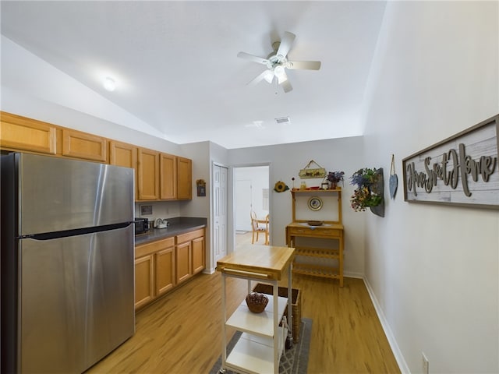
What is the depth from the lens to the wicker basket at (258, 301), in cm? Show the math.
Edge pixels: (245, 300), (268, 300)
Physical size across the view ≈ 18.9 cm
Size in pixels = 268 − 245 = 23 px
Focal length ≈ 200 px
Distance from the camera = focal length × physical size ÷ size in pixels = 200 × 18.9 ÷ 23 = 164.3 cm
